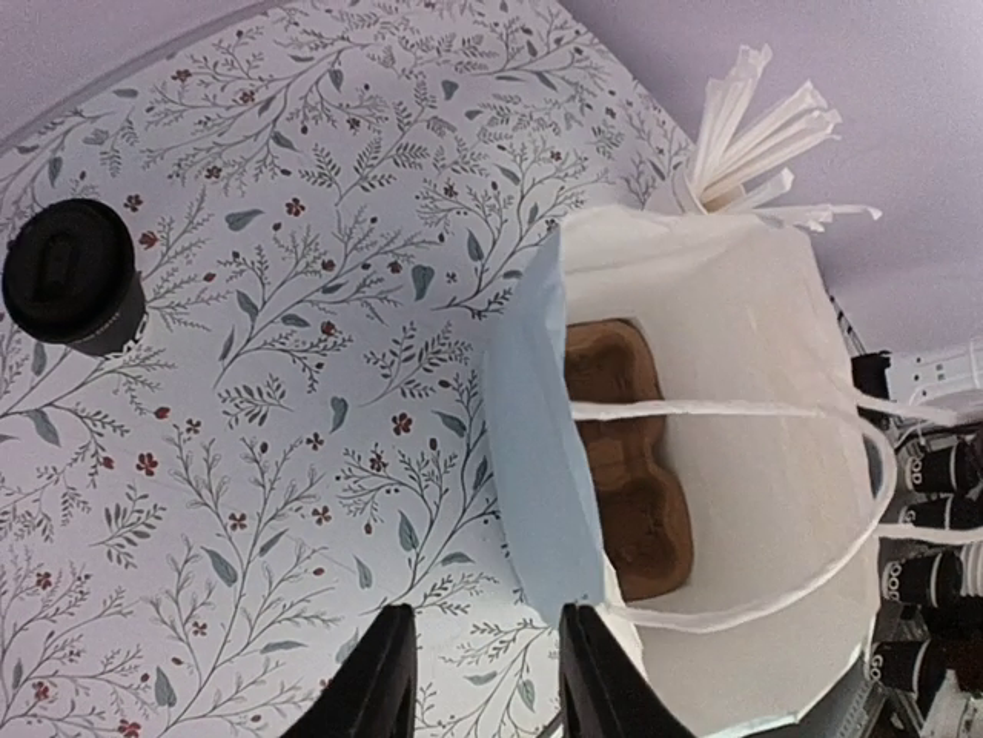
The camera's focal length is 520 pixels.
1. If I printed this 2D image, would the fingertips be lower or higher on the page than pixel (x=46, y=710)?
Higher
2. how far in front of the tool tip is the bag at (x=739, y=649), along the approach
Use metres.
About 0.108 m
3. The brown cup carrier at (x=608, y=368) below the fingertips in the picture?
No
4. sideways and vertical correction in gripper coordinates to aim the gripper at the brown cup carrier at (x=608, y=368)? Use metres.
Right 0.102 m and down 0.106 m
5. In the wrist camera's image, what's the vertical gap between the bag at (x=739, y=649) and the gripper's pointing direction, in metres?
Down 0.199 m
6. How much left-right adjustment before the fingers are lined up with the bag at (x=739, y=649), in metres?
Right 0.162 m
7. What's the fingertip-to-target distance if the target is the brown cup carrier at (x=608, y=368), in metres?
About 0.363 m
